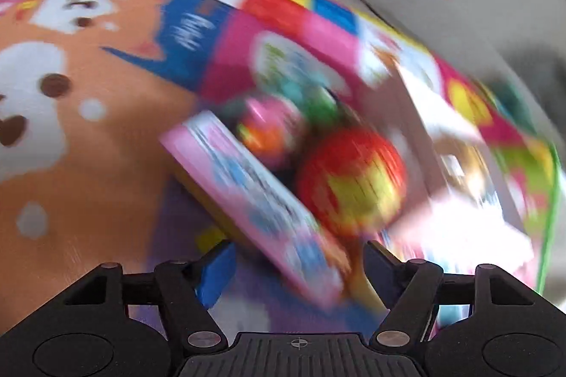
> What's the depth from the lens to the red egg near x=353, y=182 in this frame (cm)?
18.5 cm
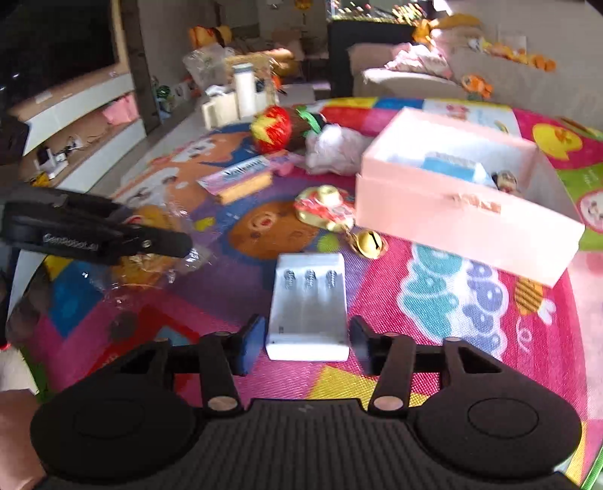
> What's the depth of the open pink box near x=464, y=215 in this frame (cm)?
18.7 cm
